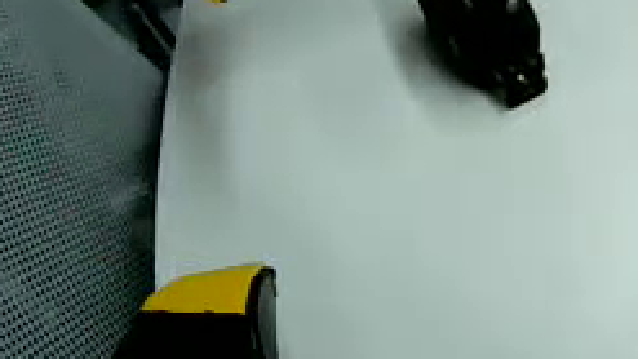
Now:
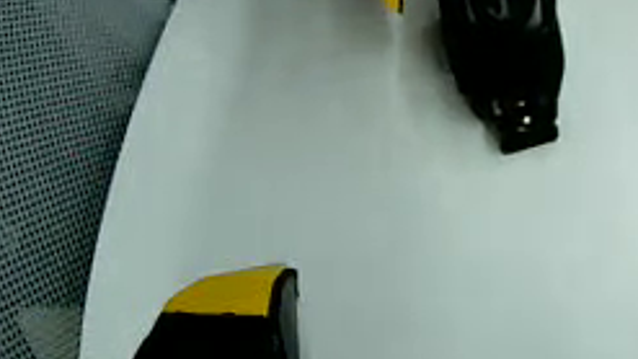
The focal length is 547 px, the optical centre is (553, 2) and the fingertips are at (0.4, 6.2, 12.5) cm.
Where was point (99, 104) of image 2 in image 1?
[117, 174]
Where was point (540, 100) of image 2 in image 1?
[529, 61]
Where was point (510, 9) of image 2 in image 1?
out of view
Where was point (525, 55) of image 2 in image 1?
[511, 24]
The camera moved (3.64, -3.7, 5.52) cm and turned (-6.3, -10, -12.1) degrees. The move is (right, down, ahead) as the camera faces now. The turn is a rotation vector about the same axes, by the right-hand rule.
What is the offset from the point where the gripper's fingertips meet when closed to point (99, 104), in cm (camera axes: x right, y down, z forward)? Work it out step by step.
Match in image 1: (117, 174)
Lens distortion: too large to triangulate
Depth by eye ≈ 21.8 cm
Right of the camera ≈ -24.7 cm
Down from the camera ≈ 5.6 cm
From the fingertips = (right, down, depth) − fingertips = (-24.7, 5.6, 21.8) − (0.4, 6.2, 12.5) = (-25.1, -0.6, 9.3) cm
Between the fingers? no
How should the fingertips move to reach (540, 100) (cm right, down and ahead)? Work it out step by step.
Match in image 1: (529, 61)
Lens distortion: small
Without the rotation = (529, 61) rotated by (6.3, 10, 12.1) degrees = (619, 5)
Disparity in y = 5 − 100 = -95 px
Pixels from centre = 5 − 2 = 3 px
Depth = (focal length × move down − pixels from centre × move ahead) ÷ disparity = (547 × (-3.7) − 3 × 5.52) ÷ (-95) = (-2023.9 − 16.56) ÷ (-95) = -2040.46 ÷ (-95) = 21.5 cm
Right of the camera = (x − centre x) × depth ÷ focal length = (540 − 553) × 21.5 ÷ 547 = -0.5 cm
Down from the camera = (y − centre y) × depth ÷ focal length = (100 − 2) × 21.5 ÷ 547 = 3.9 cm
From the fingertips = (right, down, depth) − fingertips = (-0.5, 3.9, 21.5) − (0.4, 6.2, 12.5) = (-0.9, -2.3, 9.0) cm
Between the fingers? no
